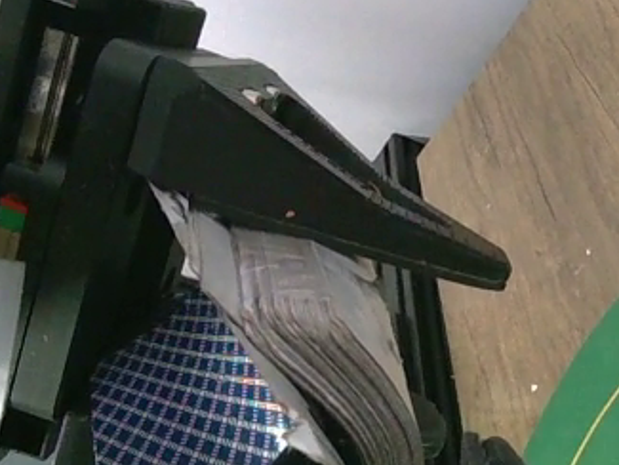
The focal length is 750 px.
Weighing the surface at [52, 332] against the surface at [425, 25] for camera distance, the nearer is the surface at [52, 332].
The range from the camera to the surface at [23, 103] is 13.2 centimeters.
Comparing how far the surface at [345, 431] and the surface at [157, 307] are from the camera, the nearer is the surface at [345, 431].
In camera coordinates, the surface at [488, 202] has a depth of 50.0 centimeters.
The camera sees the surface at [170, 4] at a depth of 15.0 centimeters.
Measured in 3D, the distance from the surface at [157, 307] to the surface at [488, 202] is 37.8 centimeters.
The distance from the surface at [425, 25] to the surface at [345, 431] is 57.9 centimeters.
